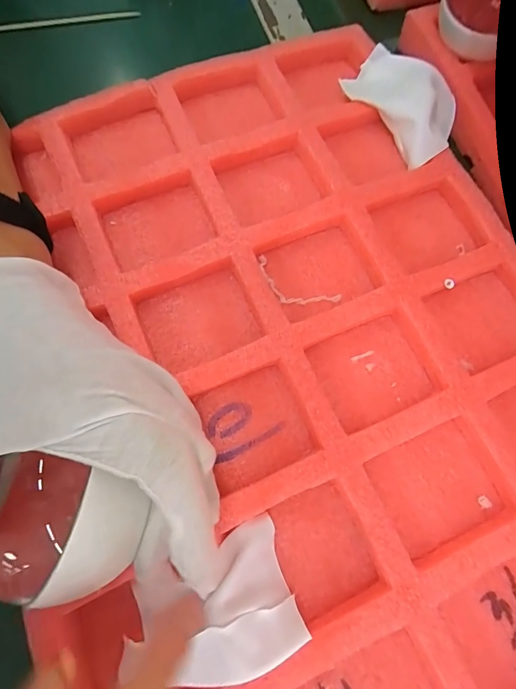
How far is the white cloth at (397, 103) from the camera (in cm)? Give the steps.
Edges: (369, 55), (448, 146)
Physical size ≈ 8.6 cm
Size in the image = √((448 − 369)² + (146 − 55)²) = 121 px
Focal length ≈ 350 px
Depth = focal length × physical size ÷ size in the image = 350 × 8.6 ÷ 121 = 24.9 cm
